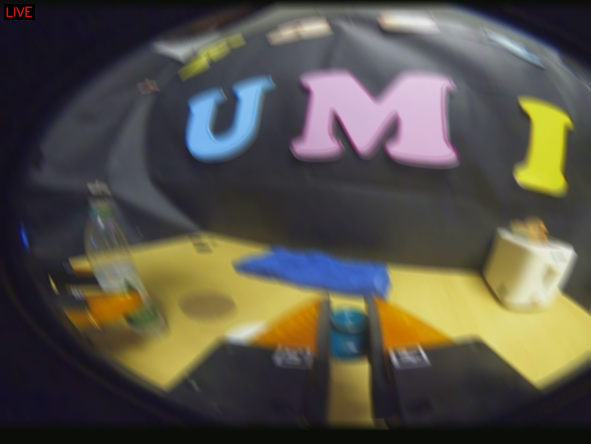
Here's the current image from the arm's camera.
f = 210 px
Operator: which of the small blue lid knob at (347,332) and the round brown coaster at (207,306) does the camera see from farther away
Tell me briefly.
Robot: The round brown coaster sits farther back.
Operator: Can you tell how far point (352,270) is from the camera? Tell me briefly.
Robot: It's about 432 millimeters away.
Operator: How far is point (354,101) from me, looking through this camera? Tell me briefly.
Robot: The camera is 379 millimeters from point (354,101).
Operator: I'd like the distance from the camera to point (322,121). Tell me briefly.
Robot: I'd say 424 millimeters.
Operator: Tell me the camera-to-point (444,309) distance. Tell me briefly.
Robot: Its depth is about 252 millimeters.
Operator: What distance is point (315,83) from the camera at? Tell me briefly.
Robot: 400 millimeters.
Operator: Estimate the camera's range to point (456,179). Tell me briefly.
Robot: 332 millimeters or so.
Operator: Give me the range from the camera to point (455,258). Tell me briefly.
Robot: Point (455,258) sits about 380 millimeters away.
